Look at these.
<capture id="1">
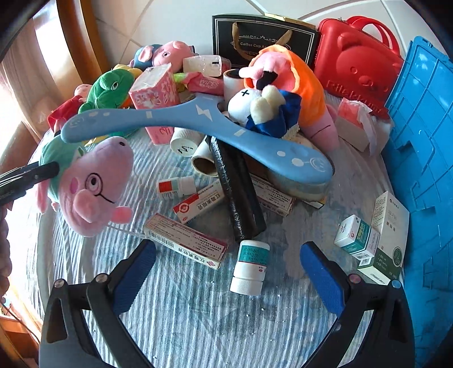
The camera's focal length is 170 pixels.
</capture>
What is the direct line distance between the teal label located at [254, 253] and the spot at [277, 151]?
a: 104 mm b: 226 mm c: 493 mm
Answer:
a: 104 mm
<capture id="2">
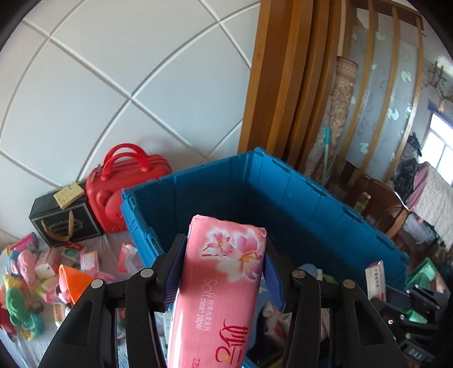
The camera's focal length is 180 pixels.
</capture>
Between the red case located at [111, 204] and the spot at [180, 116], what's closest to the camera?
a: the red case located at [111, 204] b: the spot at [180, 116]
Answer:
a: the red case located at [111, 204]
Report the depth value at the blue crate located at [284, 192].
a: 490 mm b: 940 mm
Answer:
a: 490 mm
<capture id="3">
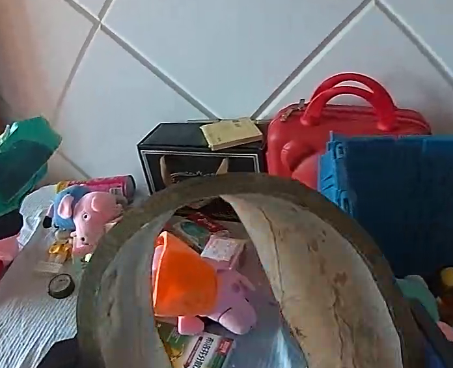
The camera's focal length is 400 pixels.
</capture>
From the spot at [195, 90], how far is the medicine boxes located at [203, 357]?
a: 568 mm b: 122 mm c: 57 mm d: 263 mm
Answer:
a: 568 mm
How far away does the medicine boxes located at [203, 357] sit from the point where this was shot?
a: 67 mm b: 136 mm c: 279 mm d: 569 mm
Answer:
d: 569 mm
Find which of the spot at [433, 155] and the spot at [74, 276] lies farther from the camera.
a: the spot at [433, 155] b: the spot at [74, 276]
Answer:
b: the spot at [74, 276]
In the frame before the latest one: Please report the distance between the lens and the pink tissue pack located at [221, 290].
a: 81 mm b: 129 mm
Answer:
a: 81 mm
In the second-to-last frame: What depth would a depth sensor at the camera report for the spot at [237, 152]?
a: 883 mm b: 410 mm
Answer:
a: 883 mm
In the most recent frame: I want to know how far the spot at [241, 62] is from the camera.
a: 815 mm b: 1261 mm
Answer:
a: 815 mm
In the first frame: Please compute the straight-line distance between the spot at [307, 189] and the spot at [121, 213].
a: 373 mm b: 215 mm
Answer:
b: 215 mm
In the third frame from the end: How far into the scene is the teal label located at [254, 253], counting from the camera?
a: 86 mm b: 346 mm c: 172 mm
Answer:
c: 172 mm
